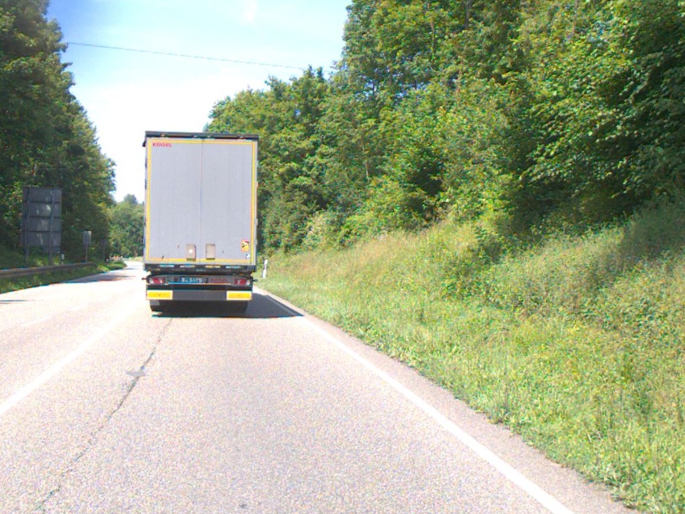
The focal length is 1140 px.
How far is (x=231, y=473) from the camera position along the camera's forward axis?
25.3 ft

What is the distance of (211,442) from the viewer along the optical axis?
885cm

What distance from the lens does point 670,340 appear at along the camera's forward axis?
13.2 m

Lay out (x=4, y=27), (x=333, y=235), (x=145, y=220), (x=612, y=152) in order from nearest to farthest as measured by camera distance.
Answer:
(x=612, y=152) < (x=145, y=220) < (x=4, y=27) < (x=333, y=235)

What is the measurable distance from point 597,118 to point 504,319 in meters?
3.78

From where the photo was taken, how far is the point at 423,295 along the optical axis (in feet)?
87.0

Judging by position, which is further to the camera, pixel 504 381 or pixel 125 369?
pixel 125 369

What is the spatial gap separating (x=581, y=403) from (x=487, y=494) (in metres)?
3.12

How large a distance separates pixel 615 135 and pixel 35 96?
40.1 metres

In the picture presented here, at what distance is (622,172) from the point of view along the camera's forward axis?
1980 centimetres

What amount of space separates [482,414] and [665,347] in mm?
3174

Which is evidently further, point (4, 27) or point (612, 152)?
point (4, 27)

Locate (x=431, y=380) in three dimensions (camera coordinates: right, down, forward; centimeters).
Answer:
(103, 136, 1337)

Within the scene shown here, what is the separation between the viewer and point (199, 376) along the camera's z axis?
44.1 ft

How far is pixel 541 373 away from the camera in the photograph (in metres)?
12.8

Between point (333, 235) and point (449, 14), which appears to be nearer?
point (333, 235)

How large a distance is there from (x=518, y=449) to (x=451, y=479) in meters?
1.34

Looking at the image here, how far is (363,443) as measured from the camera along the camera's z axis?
9026 mm

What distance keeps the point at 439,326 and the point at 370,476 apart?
13794 mm

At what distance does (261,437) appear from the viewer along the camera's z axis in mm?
9095

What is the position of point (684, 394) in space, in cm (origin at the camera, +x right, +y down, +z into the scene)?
(318, 122, 1098)

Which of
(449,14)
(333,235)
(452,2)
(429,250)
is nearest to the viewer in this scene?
(429,250)

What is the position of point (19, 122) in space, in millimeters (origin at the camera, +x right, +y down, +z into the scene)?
(-15902, -6326, 55363)
